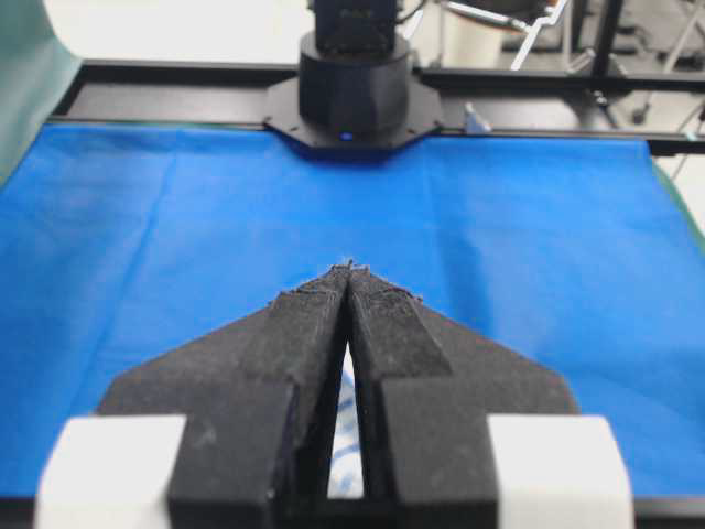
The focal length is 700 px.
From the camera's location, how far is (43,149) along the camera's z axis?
0.857 m

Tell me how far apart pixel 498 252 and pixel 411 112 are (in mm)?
289

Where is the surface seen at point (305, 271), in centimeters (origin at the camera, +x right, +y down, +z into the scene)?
(-3.2, 1.2, 64.6)

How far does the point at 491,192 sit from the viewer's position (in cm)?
78.7

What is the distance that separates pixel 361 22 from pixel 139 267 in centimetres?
38.6

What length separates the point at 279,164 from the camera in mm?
833

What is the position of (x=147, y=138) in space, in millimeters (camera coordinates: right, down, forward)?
(-236, -148, 855)

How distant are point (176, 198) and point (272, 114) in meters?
0.184

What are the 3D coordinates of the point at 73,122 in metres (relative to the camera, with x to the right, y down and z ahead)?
(-0.342, -0.174, 0.895)

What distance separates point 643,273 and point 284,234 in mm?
346

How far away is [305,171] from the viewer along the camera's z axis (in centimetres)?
81.9

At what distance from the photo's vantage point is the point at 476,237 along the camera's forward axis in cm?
70.3

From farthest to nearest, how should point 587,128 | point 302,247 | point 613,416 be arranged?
1. point 587,128
2. point 302,247
3. point 613,416

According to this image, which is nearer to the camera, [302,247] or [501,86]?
[302,247]

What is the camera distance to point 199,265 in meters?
0.657

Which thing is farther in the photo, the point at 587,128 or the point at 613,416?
the point at 587,128

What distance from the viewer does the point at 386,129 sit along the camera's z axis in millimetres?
854

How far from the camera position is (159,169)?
82.0cm

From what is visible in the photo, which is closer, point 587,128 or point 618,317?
point 618,317

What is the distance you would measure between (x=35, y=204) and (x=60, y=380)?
306mm

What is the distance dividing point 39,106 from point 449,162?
52.8 centimetres

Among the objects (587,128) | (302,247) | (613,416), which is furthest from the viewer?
(587,128)

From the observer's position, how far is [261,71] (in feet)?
3.293
